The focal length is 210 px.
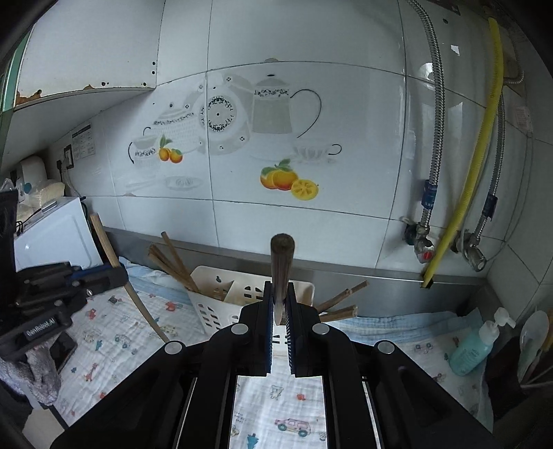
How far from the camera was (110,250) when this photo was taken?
5.43 inches

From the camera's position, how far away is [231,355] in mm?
64

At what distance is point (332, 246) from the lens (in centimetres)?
38.8

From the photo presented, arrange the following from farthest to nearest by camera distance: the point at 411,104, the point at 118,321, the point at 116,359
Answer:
the point at 118,321 > the point at 116,359 > the point at 411,104

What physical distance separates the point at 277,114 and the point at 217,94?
0.114 metres

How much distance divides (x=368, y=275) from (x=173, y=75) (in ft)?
1.770

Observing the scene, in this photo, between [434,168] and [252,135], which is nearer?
[434,168]

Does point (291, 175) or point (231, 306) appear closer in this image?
point (231, 306)

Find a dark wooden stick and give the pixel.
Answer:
(282, 259)

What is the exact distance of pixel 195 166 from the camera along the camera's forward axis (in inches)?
14.65

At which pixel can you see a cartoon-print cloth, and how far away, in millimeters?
(114, 342), 316 millimeters

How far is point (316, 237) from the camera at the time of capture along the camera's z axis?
0.388 metres

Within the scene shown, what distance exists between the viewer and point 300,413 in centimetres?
24.3

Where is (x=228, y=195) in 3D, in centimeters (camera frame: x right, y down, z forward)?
(-8.9, -7.4, 38.7)

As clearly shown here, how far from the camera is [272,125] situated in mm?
307

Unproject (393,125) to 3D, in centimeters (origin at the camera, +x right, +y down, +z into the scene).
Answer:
(18.1, -16.8, 26.0)

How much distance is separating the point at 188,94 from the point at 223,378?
1.367ft

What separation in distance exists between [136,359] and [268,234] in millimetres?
374

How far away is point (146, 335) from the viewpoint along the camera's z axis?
13.82 inches

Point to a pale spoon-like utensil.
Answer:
(534, 340)
